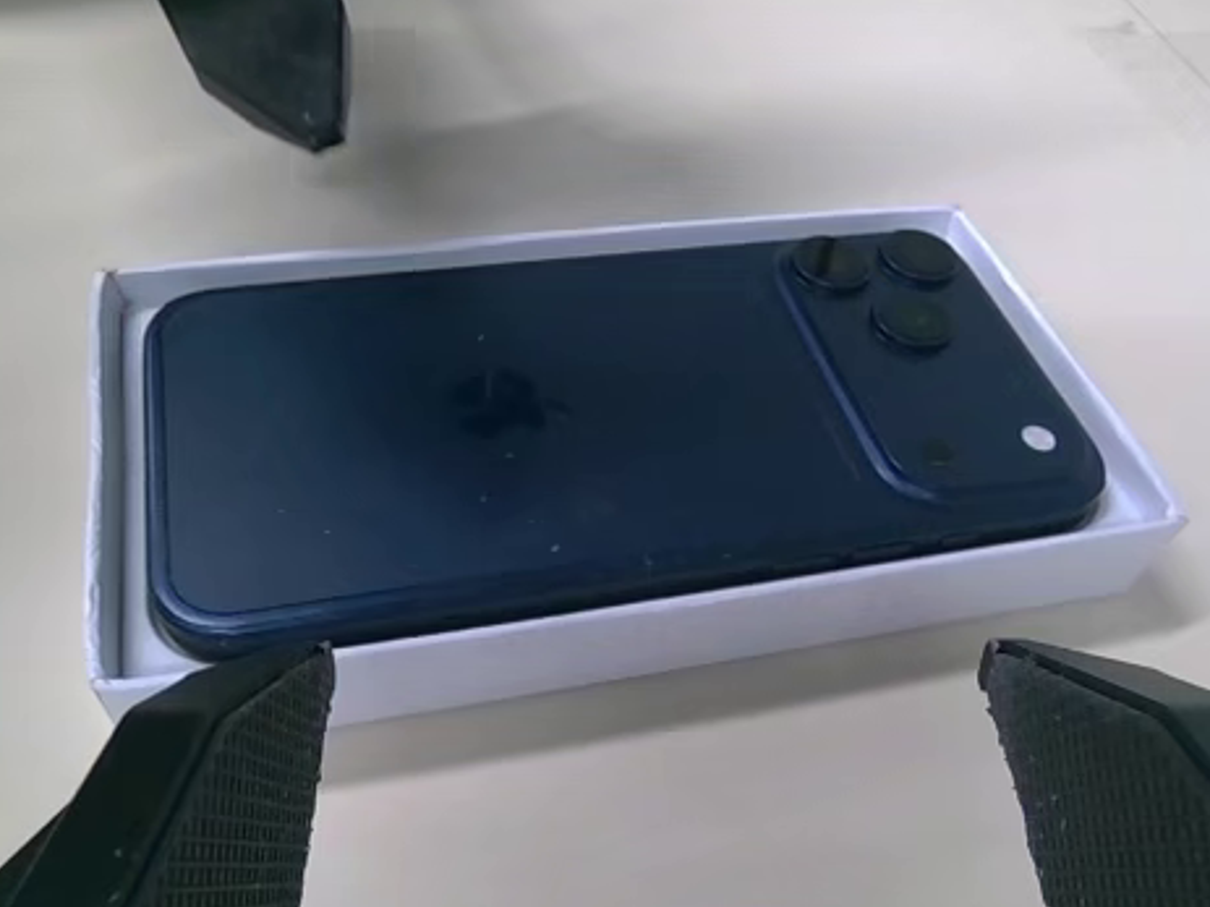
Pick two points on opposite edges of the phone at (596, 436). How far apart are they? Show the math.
True span ≈ 16.4 cm
Edge pixels: (146, 480), (1056, 392)
Apparent span = √((1056 − 146)² + (480 − 392)²) = 914 px
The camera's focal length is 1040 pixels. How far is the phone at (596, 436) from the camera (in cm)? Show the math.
Depth = focal length × true span / apparent span = 1040 × 16.4 / 914 = 18.7 cm
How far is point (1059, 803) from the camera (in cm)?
8.7
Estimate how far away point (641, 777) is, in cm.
16.3
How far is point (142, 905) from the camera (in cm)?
6.0
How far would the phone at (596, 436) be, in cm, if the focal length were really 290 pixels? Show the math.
Depth = focal length × true span / apparent span = 290 × 16.4 / 914 = 5.2 cm
